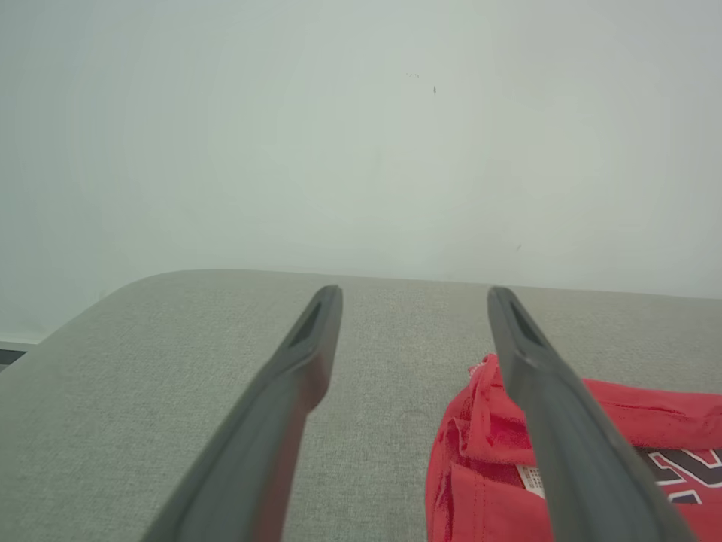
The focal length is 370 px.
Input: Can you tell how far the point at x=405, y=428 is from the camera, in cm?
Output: 25 centimetres.
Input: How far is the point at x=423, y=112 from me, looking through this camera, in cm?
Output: 57 centimetres.
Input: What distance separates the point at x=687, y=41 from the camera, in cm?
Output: 49 centimetres.
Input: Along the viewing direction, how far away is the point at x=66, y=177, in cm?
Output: 65 centimetres.
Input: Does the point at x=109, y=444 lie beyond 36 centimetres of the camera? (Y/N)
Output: N.
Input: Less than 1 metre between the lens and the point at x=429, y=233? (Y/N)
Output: Y.
